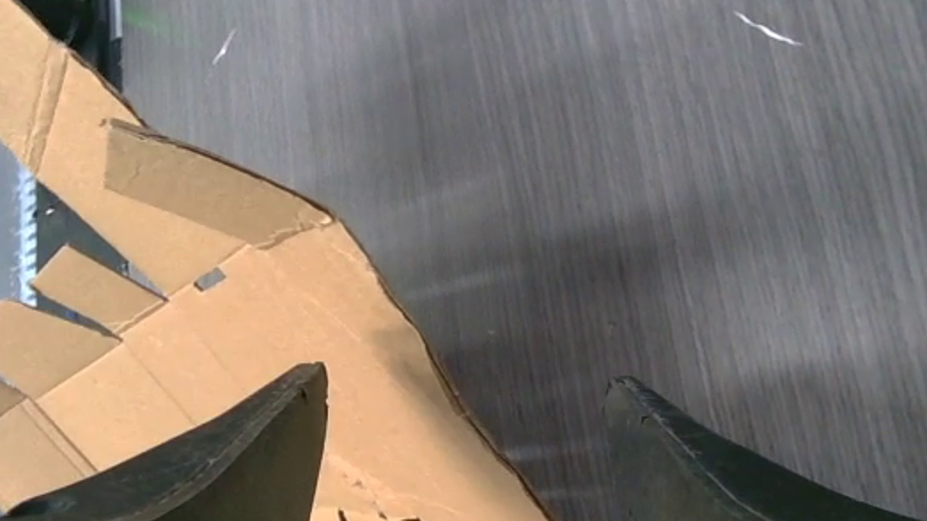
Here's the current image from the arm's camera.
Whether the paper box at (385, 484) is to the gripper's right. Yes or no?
no
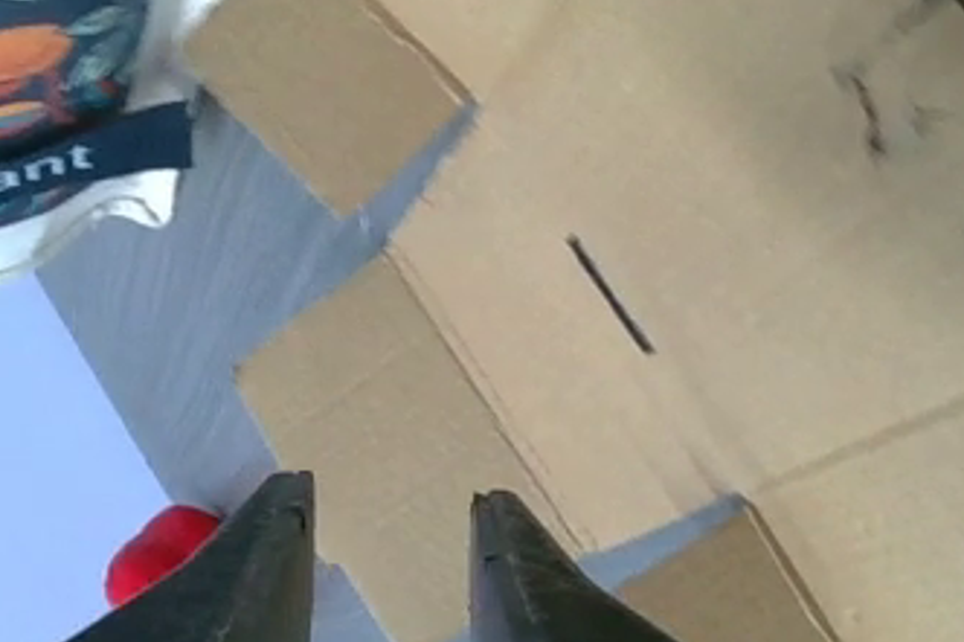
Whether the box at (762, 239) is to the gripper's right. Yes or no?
yes
